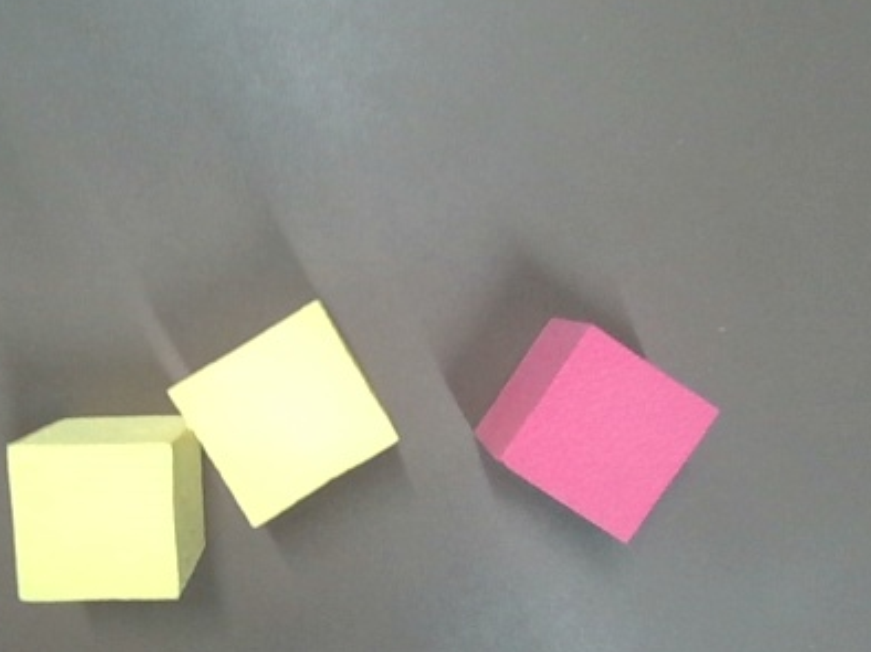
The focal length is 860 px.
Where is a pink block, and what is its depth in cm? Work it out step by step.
Pixel: (589, 421)
Edges: (549, 492), (640, 357)
Apparent size = √((640 - 549)² + (492 - 357)²) = 163 px
True size ≈ 6.0 cm
Depth = focal length · true size / apparent size = 860 · 6.0 / 163 = 31.7 cm
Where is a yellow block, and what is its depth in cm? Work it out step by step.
Pixel: (284, 414)
Edges: (210, 459), (358, 370)
Apparent size = √((358 - 210)² + (459 - 370)²) = 173 px
True size ≈ 6.3 cm
Depth = focal length · true size / apparent size = 860 · 6.3 / 173 = 31.3 cm
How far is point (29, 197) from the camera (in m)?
0.36
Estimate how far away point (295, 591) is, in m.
0.38
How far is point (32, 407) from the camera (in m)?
0.37
